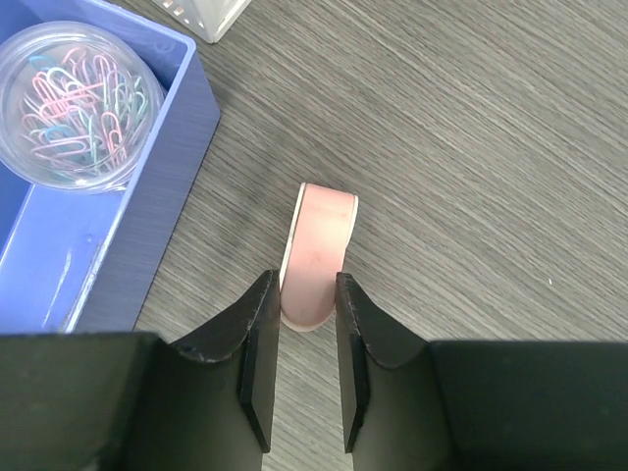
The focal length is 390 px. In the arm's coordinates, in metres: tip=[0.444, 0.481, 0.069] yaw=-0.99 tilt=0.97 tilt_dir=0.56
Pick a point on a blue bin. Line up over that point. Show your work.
Blue bin: at (81, 255)
Spot straight below the gripper: (308, 281)
Offset right in the picture ≈ -0.110 m
Offset up in the picture ≈ 0.010 m
Picture right, in the arm's axes = (cos(yaw), sin(yaw)) = (cos(-0.99), sin(-0.99)) = (0.549, -0.836)
Picture up, in the arm's axes = (-sin(yaw), cos(yaw)) = (0.836, 0.549)
Move = offset right × picture right + offset up × picture up = -0.110 × (0.549, -0.836) + 0.010 × (0.836, 0.549) = (-0.052, 0.097) m
New position = tip + move = (0.444, 0.481) + (-0.052, 0.097) = (0.392, 0.578) m
Distance to move = √((-0.052)² + 0.097²) = 0.110 m
Lined up before moving (within 0.02 m)? 0.110 ≥ 0.02, so no
